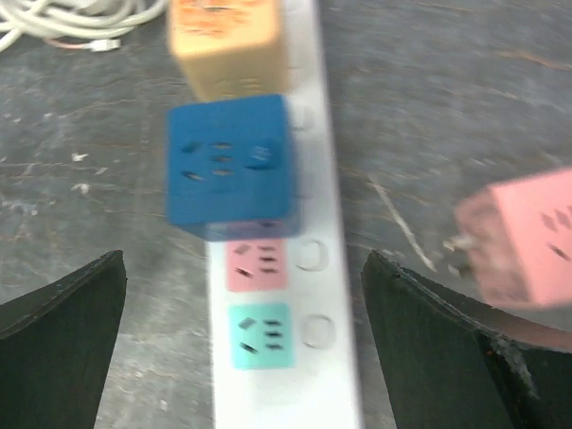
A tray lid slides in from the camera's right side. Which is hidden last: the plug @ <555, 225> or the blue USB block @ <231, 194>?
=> the blue USB block
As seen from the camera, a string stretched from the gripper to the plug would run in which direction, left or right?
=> right
